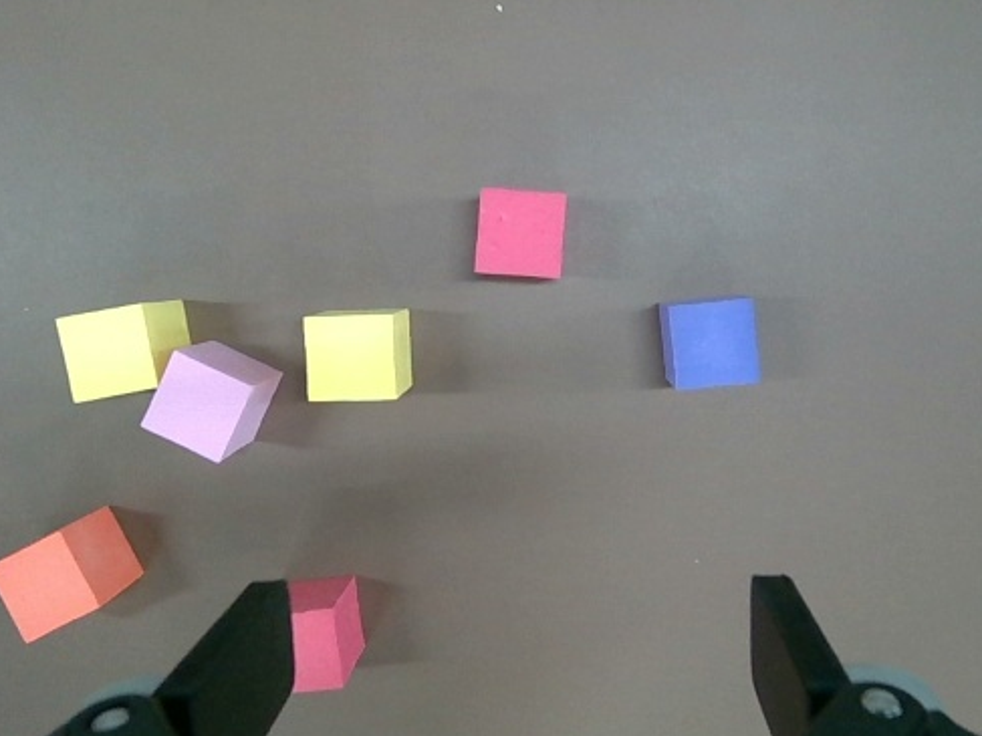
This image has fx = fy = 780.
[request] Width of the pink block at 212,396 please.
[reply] 7.3 centimetres
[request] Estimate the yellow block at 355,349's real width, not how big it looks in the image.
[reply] 7.1 centimetres
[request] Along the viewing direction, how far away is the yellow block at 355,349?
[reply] 54.0 centimetres
